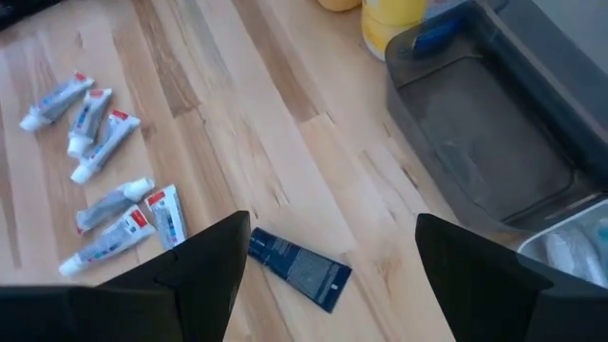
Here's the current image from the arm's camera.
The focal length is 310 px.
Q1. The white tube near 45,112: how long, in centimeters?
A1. Roughly 10.1cm

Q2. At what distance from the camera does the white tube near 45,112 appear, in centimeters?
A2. Roughly 39.3cm

